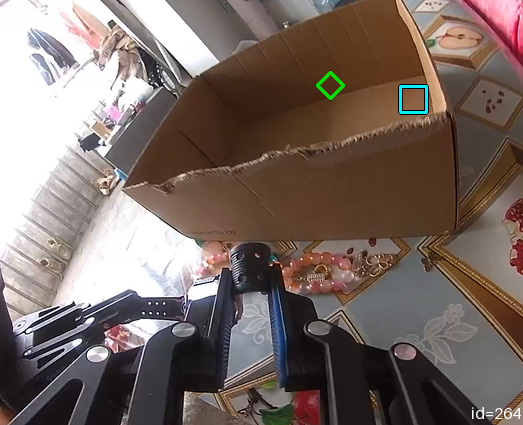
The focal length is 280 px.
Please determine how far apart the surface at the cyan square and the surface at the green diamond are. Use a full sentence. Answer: A string stretched from the surface at the cyan square to the surface at the green diamond would measure 115 mm.
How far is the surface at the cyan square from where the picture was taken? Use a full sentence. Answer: The image puts the surface at the cyan square at a depth of 265 mm.
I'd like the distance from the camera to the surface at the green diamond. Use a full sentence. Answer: The depth of the surface at the green diamond is 336 mm.
